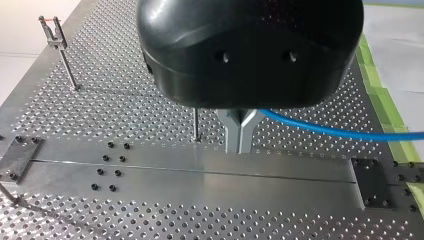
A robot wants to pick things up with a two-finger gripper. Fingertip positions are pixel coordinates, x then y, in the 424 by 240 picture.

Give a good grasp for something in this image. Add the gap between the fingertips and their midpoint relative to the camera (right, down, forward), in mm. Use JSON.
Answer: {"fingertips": [[39, 40], [65, 24]], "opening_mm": 65, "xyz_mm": [-309, -184, 580]}

